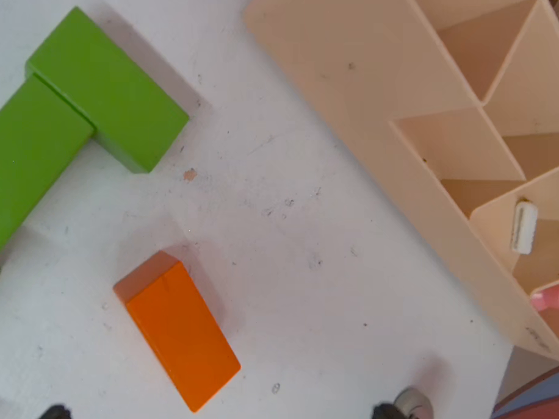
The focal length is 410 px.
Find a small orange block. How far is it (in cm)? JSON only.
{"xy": [177, 329], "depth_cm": 18.1}
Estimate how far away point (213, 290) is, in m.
0.218
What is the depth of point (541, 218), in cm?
28.6
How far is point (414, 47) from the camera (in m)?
0.162
